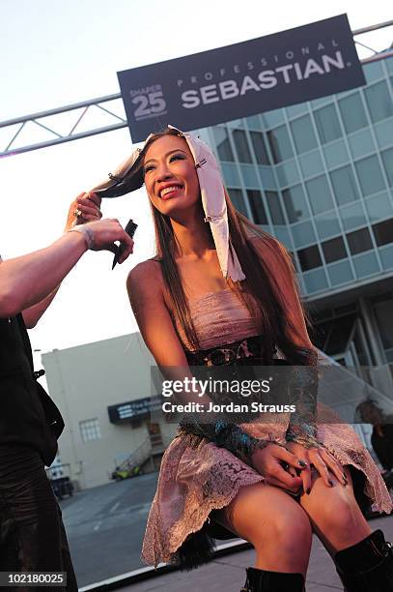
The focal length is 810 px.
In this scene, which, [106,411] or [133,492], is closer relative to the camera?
[133,492]

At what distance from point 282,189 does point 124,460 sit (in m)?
16.1

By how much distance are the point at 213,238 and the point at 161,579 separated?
3.02m

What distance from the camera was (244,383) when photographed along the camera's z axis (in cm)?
222

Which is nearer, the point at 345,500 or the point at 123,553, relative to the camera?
the point at 345,500

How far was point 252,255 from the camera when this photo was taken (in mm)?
2424

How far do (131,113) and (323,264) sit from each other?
64.8ft

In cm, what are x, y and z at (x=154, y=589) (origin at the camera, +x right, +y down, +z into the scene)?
(-23, 161, 448)

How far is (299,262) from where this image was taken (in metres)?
27.5

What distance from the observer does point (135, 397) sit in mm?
38625

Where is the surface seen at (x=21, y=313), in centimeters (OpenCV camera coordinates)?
(-44, 4, 204)

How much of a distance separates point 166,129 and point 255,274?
0.55 metres

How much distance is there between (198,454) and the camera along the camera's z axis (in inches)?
83.0

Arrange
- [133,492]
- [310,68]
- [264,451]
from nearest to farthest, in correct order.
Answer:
1. [264,451]
2. [310,68]
3. [133,492]

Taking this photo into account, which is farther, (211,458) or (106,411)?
(106,411)

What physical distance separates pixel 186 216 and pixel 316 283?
997 inches

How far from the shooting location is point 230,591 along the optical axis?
3.75 meters

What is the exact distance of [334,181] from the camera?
2711 cm

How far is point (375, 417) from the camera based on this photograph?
8.27 meters

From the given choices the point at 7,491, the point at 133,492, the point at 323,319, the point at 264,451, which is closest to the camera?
the point at 7,491

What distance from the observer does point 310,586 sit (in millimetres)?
3451

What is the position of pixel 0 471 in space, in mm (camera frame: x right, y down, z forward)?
(-402, 360, 1672)

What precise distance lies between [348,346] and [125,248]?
2766 centimetres
